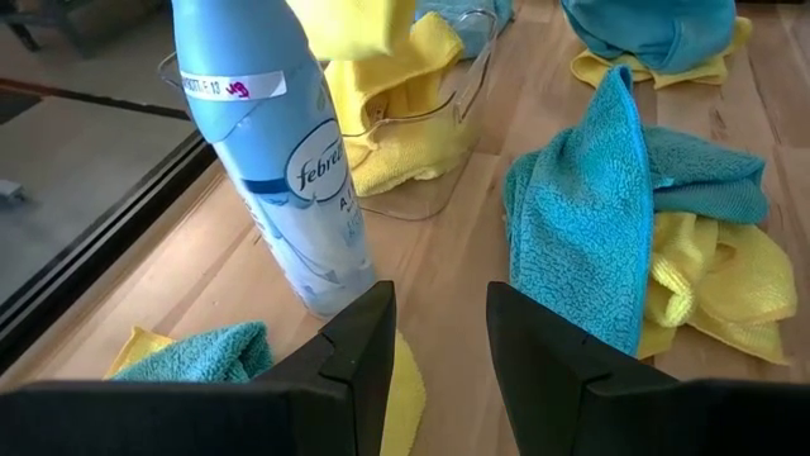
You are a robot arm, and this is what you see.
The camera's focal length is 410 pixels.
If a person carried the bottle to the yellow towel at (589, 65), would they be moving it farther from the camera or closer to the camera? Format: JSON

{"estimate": "farther"}

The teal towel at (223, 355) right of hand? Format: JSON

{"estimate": false}

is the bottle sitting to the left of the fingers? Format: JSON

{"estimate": true}

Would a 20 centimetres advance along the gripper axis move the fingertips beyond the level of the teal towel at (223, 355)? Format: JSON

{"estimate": true}

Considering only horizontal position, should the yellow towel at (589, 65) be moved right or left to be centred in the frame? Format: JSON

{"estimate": "left"}

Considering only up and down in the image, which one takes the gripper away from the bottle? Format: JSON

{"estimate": "down"}

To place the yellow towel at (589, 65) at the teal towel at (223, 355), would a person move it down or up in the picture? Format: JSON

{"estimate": "down"}

